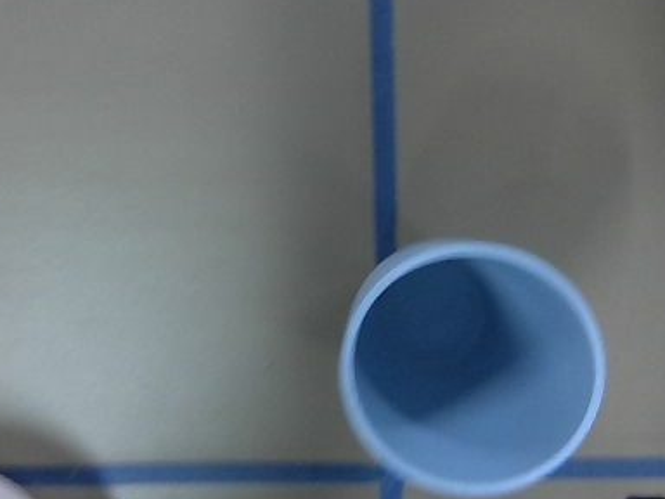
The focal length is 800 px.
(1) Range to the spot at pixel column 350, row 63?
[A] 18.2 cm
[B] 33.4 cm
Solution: B
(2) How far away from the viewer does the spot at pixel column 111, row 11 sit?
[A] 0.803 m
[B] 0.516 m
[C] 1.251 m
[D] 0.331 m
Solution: D
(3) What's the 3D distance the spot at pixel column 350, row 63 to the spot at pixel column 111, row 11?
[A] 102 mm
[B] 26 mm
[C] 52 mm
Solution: A
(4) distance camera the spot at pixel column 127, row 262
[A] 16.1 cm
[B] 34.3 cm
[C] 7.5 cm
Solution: B
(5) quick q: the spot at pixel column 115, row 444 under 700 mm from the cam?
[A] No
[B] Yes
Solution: B
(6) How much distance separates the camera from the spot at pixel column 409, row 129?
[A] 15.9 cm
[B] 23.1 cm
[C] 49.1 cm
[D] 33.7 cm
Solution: D
